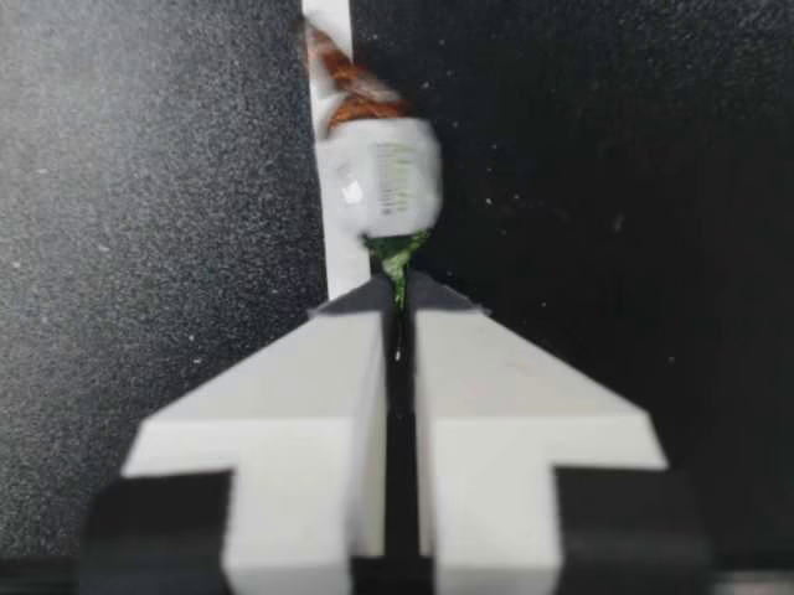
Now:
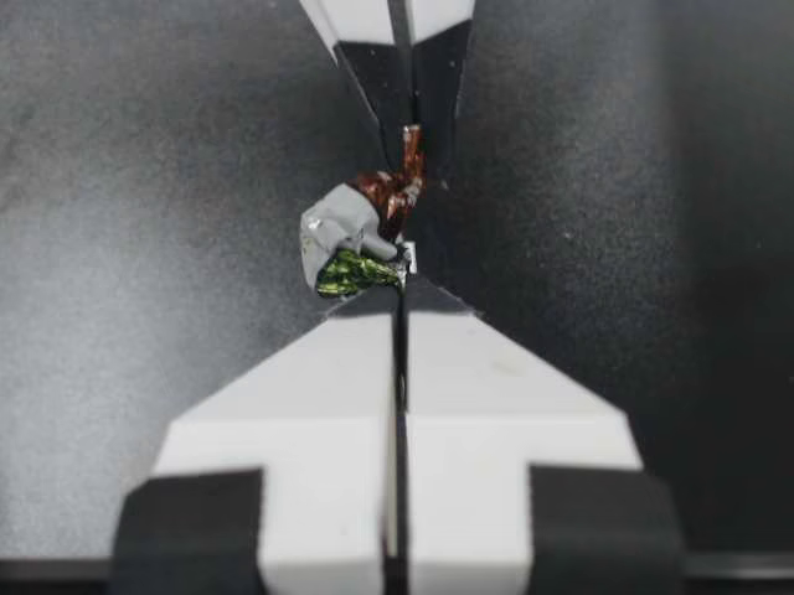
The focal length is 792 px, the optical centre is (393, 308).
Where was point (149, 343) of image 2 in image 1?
out of view
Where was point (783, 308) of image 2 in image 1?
out of view
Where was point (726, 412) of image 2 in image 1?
out of view
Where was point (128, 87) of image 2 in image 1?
out of view
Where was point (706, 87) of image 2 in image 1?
out of view
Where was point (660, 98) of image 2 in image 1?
out of view
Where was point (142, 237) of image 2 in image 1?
out of view
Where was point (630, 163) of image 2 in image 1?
out of view
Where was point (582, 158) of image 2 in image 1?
out of view
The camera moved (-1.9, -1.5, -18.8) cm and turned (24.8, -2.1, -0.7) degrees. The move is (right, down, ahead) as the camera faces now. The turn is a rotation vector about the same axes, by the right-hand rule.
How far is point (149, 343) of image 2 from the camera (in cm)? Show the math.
In image 1: out of view, so can't triangulate
Depth by eye ~ 36.1 cm
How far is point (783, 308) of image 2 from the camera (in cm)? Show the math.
In image 1: out of view, so can't triangulate
Depth by eye ~ 34.6 cm
